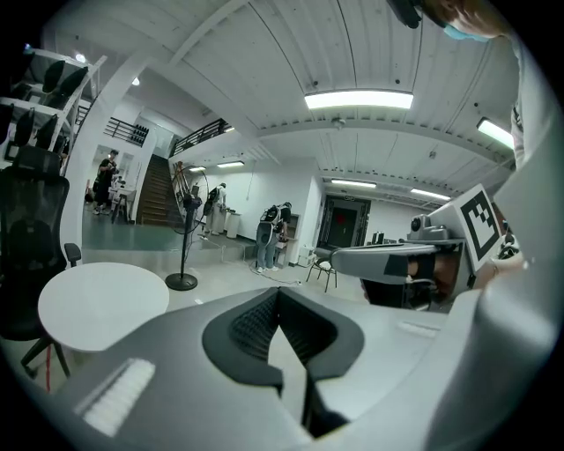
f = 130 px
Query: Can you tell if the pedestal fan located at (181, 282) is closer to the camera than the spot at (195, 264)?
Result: Yes.
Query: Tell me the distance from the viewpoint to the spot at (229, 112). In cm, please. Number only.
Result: 184.5
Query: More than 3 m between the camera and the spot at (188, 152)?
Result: Yes.
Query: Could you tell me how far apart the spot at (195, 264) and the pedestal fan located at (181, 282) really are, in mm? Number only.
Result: 644
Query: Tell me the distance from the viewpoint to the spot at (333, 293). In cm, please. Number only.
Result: 206.4
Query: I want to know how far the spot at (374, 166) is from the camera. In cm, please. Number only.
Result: 283.3
